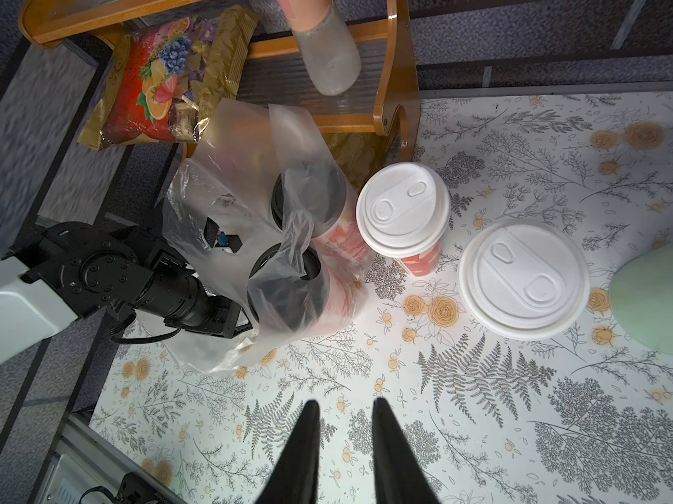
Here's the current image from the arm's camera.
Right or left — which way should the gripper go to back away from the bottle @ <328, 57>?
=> right
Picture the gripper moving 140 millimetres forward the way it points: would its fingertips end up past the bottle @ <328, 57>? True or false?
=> false
